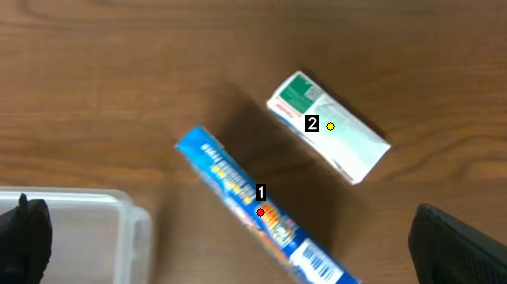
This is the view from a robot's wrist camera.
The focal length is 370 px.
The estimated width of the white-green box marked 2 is 5.3 cm.
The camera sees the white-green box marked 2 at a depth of 36.2 cm.
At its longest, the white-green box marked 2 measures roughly 12.0 cm.
